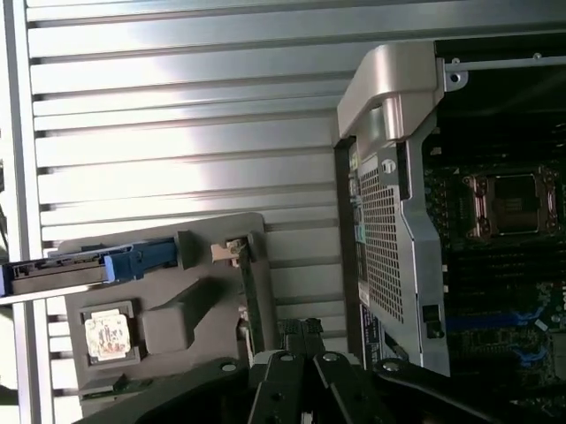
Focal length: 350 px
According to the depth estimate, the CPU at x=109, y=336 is 0.347 m from the camera.
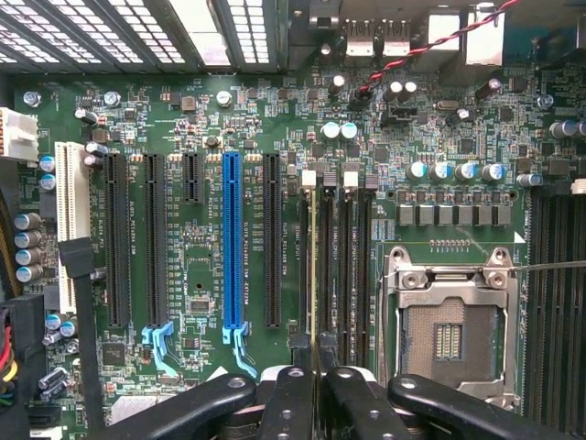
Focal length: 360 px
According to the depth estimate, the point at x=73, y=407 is 0.198 m from the camera.
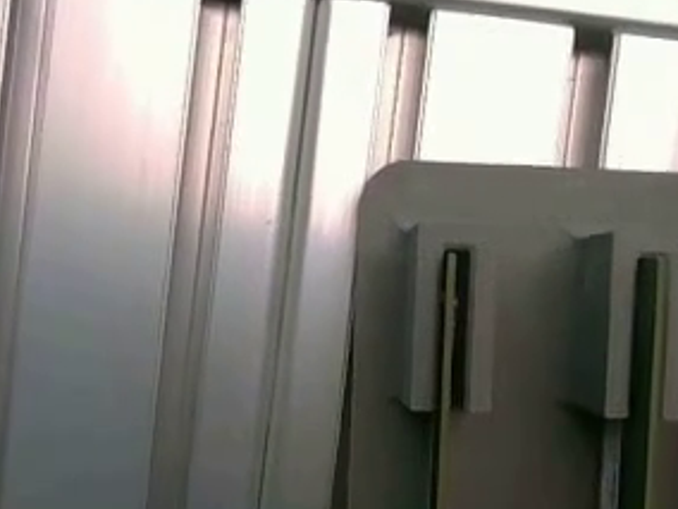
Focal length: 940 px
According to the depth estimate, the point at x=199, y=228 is 0.206 m from the camera.
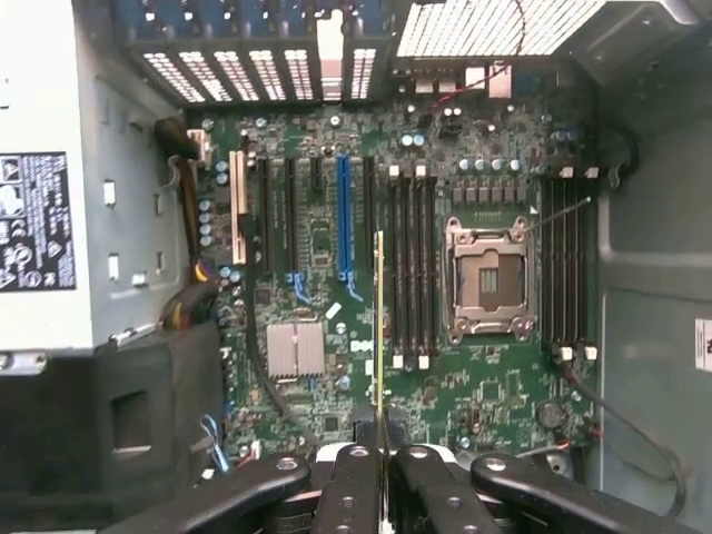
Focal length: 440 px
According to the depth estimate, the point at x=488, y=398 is 0.364 m from the camera.
